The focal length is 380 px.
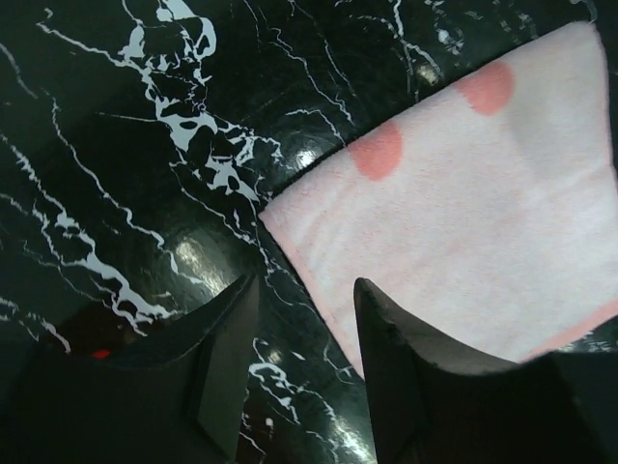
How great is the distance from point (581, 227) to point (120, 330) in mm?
341

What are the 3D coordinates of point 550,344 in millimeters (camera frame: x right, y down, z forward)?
(199, 90, 308)

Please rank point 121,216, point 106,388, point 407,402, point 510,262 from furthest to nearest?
point 510,262 > point 121,216 > point 407,402 > point 106,388

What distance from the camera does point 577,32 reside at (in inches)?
9.45

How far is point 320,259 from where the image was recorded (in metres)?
0.243

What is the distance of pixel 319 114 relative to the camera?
0.236m

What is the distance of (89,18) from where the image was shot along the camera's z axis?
0.201m

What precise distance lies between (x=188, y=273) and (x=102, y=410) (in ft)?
0.676

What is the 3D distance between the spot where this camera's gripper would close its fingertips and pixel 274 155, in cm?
11.4

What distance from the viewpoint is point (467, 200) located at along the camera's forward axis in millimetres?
260

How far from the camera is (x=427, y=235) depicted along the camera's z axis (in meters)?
0.260

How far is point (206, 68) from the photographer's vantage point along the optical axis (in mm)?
217

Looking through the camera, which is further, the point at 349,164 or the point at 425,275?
the point at 425,275

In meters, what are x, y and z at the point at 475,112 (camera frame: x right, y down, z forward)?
(0.106, -0.079, 0.240)

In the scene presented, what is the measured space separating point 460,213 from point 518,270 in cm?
7.1

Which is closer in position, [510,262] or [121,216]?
[121,216]

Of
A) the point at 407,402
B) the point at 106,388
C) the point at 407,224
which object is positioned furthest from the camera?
the point at 407,224

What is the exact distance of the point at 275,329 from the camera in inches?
10.53

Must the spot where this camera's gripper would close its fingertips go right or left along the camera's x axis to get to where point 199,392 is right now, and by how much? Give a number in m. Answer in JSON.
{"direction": "left", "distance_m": 0.020}

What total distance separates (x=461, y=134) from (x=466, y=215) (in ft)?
0.183

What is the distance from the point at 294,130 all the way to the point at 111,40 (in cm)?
11.2

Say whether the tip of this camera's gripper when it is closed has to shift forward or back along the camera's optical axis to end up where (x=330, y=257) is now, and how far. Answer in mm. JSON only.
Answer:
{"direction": "forward", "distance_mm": 97}

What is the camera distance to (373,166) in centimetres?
23.4

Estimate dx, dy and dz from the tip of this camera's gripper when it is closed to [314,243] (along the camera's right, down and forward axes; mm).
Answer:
(4, -15, 90)

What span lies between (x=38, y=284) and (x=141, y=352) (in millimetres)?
210

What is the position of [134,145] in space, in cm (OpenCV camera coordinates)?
(-10.4, -5.3, 22.1)

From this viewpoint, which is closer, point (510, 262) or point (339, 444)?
point (510, 262)
